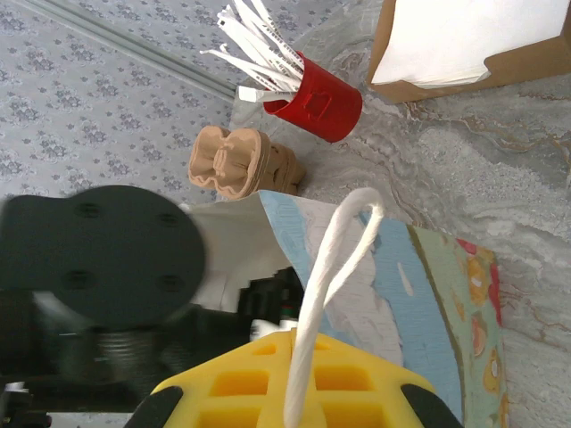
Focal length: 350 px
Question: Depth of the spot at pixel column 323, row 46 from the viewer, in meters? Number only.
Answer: 0.642

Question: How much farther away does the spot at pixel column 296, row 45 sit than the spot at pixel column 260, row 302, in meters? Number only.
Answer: 0.513

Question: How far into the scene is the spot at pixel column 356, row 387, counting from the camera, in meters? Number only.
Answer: 0.071

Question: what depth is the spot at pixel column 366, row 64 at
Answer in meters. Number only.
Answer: 0.533

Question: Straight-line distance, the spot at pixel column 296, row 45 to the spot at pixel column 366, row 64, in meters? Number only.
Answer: 0.249

